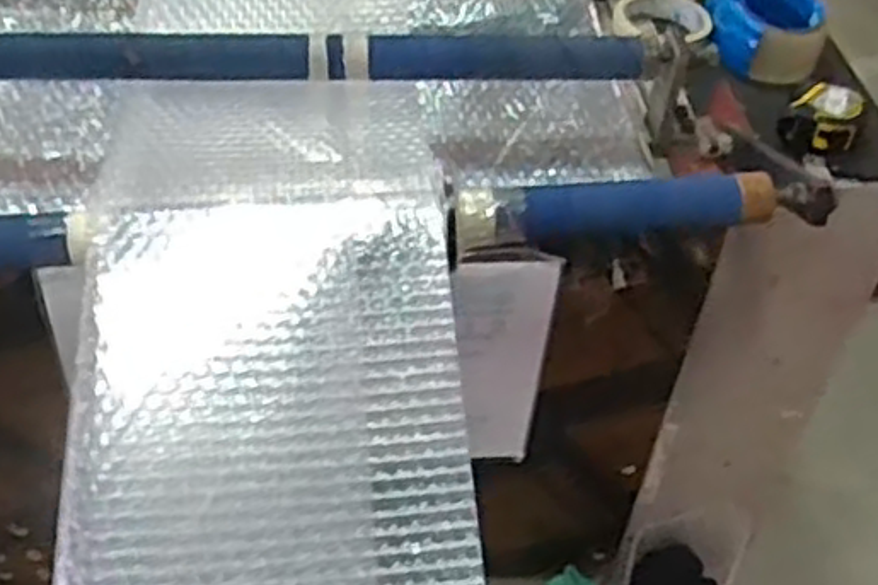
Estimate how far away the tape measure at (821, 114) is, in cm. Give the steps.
Opposite edges: (777, 119), (863, 119)
True span ≈ 7.5 cm
Span in pixels = 863 − 777 = 86 px
Focal length ≈ 1060 px
Depth = focal length × true span / span in pixels = 1060 × 7.5 / 86 = 92.4 cm
